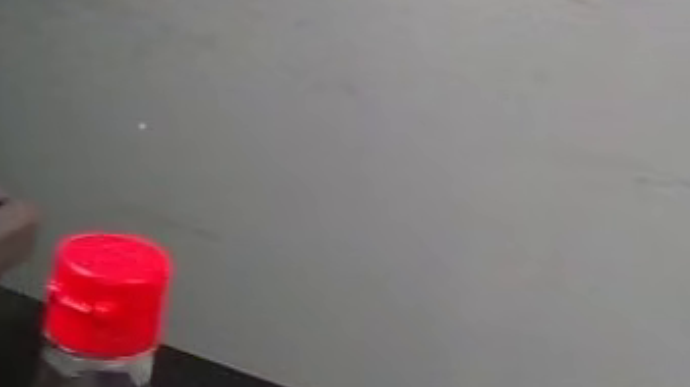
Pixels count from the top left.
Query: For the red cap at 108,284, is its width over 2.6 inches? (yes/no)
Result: No.
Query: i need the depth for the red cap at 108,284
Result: It's about 7.7 inches away.
